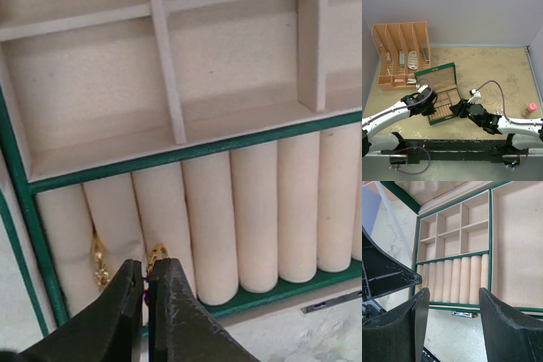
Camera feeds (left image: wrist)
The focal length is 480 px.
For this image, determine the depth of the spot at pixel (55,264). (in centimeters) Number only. 15.6
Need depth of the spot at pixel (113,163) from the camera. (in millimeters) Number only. 143
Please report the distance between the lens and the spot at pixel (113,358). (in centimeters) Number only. 7.4
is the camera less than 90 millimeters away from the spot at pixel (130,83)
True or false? False
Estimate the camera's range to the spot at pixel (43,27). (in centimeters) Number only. 12.7
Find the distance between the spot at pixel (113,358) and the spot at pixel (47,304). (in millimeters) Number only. 89
